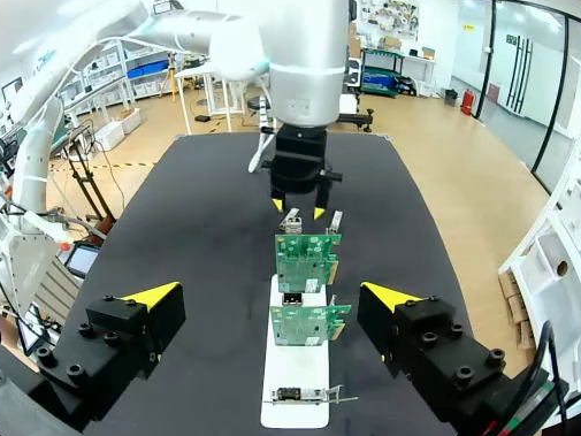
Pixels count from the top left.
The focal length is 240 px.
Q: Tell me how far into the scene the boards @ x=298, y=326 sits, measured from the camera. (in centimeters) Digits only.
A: 21.4
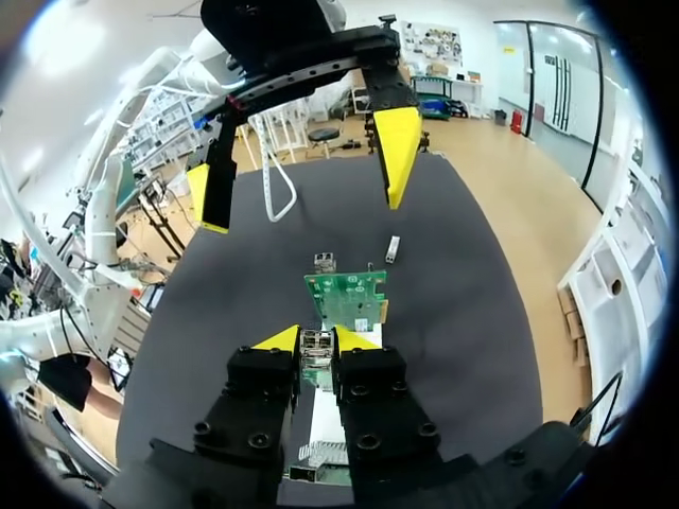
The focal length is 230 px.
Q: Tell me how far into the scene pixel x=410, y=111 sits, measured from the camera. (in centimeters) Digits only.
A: 7.2
